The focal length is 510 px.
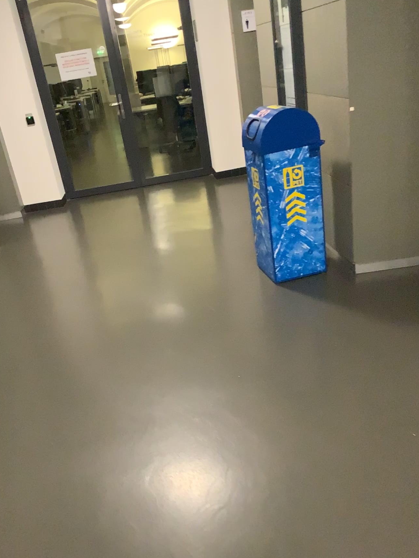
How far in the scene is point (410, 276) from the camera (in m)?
3.24

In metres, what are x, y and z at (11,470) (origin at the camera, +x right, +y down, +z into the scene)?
(-0.81, 0.78, 2.10)

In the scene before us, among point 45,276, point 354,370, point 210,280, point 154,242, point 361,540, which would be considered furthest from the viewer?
point 154,242

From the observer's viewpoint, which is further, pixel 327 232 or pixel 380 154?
pixel 327 232

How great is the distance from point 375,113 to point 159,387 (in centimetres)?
195

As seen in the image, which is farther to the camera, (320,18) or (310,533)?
(320,18)

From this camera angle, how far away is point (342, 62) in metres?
2.83

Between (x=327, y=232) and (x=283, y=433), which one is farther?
(x=327, y=232)

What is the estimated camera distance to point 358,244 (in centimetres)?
325

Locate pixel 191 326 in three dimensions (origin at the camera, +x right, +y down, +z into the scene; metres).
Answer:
(-0.11, 0.28, 2.98)

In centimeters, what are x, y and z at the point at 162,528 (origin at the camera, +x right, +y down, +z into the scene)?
(-16, 84, 173)

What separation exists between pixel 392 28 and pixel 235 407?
7.11 feet

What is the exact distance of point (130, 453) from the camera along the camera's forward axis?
209 cm

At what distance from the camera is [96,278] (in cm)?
388

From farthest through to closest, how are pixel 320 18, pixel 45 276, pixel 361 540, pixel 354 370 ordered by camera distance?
pixel 45 276 > pixel 320 18 > pixel 354 370 > pixel 361 540

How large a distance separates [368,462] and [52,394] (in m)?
1.51

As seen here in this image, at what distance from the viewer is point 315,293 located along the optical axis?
3199mm

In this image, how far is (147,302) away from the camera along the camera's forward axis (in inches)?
132

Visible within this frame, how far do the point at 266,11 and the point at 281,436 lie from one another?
3554mm

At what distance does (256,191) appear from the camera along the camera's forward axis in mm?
3308

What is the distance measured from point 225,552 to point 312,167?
231 cm

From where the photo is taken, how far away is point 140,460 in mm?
2040

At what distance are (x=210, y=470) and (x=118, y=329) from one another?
1.32 m
